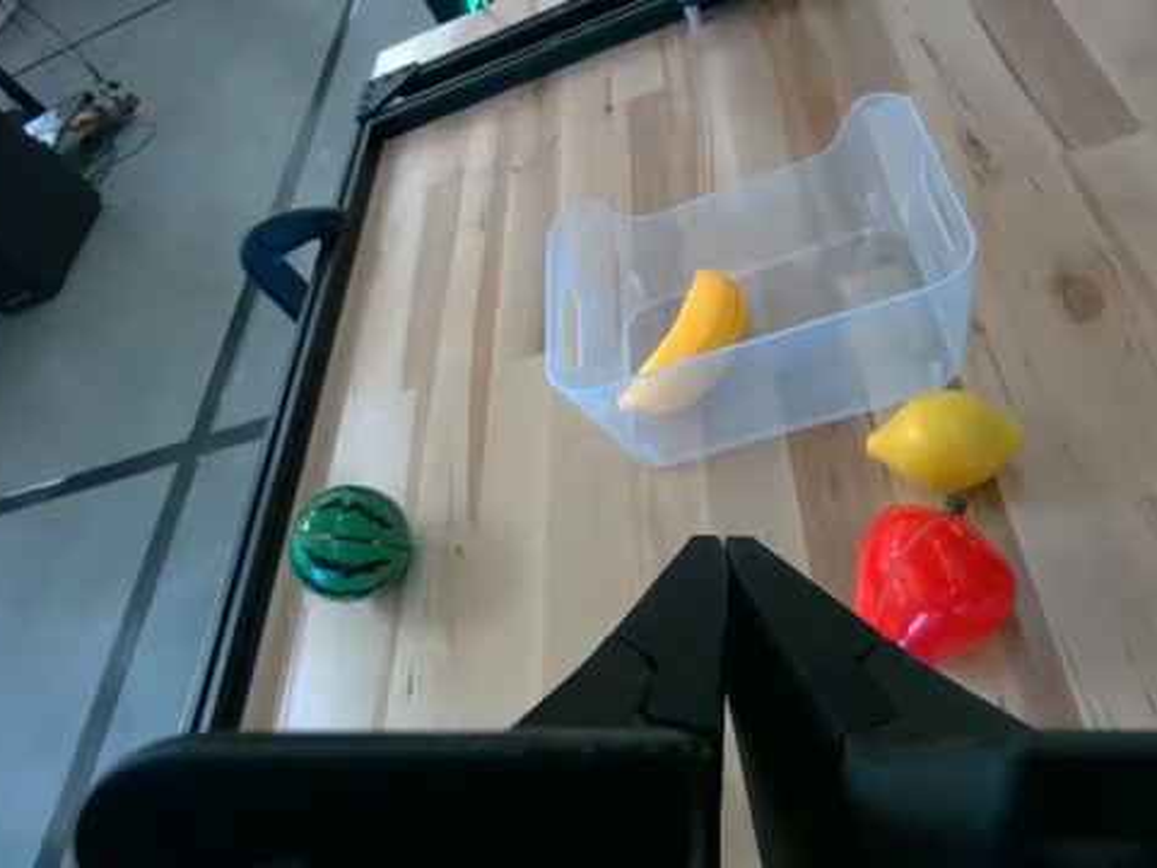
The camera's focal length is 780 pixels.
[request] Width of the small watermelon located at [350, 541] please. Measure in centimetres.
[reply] My estimate is 6.0 centimetres.
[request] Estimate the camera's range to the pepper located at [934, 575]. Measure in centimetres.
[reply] 29.3 centimetres.
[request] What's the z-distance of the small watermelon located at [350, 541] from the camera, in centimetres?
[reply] 40.1 centimetres or so.
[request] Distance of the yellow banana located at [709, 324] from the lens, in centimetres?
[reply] Approximately 41.0 centimetres.
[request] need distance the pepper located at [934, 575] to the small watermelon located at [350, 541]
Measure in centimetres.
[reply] They're about 28.4 centimetres apart.
